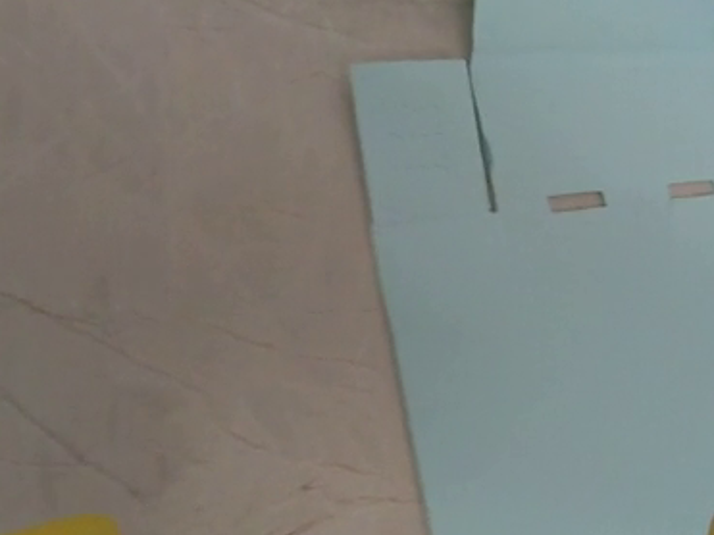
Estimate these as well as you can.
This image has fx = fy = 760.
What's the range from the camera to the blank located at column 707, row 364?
22.5 cm.
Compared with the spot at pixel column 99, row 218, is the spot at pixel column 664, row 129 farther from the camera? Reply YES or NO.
YES
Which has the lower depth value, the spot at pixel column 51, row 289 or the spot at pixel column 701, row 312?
Going with the spot at pixel column 51, row 289.
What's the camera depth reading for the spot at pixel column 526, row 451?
20.2 cm from the camera.
